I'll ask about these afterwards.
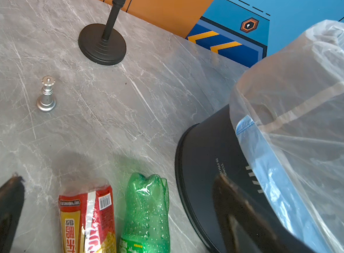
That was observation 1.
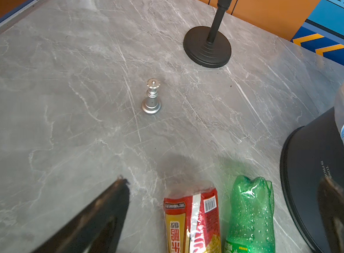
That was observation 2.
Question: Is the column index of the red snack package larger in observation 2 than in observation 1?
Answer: yes

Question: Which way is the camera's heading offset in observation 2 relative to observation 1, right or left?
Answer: left

